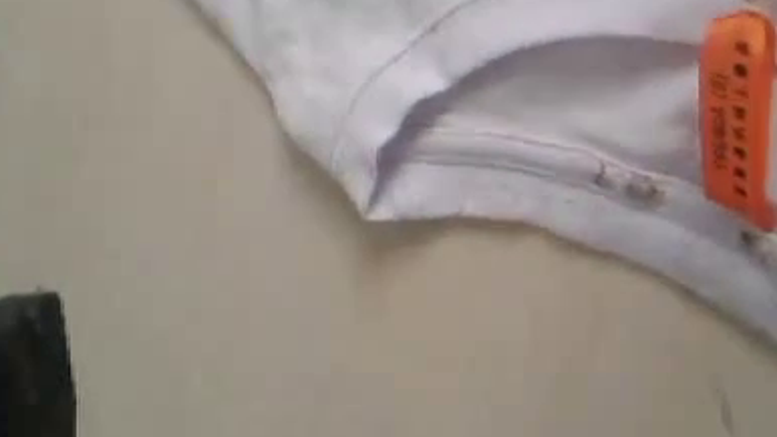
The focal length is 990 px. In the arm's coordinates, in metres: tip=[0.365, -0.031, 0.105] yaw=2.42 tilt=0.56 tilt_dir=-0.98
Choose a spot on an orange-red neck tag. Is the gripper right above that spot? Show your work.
Orange-red neck tag: pixel (739, 117)
Where the gripper would land: (740, 149)
Offset right in the picture ~ 0.000 m
Offset up in the picture ~ 0.006 m
Picture right, in the arm's axes = (cos(yaw), sin(yaw)) = (cos(2.42), sin(2.42)) = (-0.751, 0.661)
Picture up, in the arm's axes = (-sin(yaw), cos(yaw)) = (-0.661, -0.751)
Move = offset right * picture right + offset up * picture up = 0.000 * (-0.751, 0.661) + 0.006 * (-0.661, -0.751) = (-0.004, -0.005) m
New position = tip + move = (0.365, -0.031) + (-0.004, -0.005) = (0.361, -0.036) m
Distance to move = sqrt((-0.004)**2 + (-0.005)**2) = 0.006 m
Lined up (within 0.02 m)? 0.006 < 0.02, so yes
